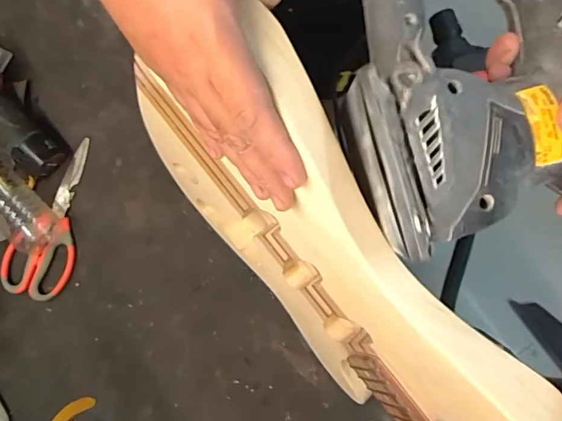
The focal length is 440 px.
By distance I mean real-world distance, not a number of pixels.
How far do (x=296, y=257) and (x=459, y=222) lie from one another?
0.489 feet

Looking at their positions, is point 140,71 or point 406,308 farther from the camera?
point 140,71

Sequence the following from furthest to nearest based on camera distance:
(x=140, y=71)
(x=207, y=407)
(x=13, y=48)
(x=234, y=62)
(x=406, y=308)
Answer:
(x=13, y=48)
(x=207, y=407)
(x=140, y=71)
(x=406, y=308)
(x=234, y=62)

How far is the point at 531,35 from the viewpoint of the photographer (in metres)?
0.279

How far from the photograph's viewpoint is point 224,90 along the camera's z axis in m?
0.239

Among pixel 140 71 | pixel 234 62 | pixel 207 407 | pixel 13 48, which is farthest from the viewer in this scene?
pixel 13 48

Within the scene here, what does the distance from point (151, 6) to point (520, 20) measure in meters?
0.228

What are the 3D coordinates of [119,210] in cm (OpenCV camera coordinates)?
(-20.5, 0.0, 54.8)

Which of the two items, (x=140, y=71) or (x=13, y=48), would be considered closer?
(x=140, y=71)

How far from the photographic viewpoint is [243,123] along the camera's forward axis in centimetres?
24.3

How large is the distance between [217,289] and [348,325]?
181mm

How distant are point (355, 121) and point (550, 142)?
108 mm

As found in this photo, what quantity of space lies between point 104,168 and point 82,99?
100 millimetres

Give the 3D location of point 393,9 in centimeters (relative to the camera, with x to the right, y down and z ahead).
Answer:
(6.9, -12.5, 27.5)

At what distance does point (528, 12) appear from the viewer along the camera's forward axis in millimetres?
280

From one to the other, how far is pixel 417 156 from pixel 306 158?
0.197 feet

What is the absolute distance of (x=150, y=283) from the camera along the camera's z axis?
532 mm

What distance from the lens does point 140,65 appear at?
386 mm

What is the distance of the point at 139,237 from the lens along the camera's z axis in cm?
54.2

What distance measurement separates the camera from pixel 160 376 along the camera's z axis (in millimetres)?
511

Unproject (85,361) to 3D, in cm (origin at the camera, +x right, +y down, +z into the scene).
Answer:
(-22.8, 17.5, 50.9)

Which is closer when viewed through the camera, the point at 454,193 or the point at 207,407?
the point at 454,193

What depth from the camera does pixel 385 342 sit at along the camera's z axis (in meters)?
0.325
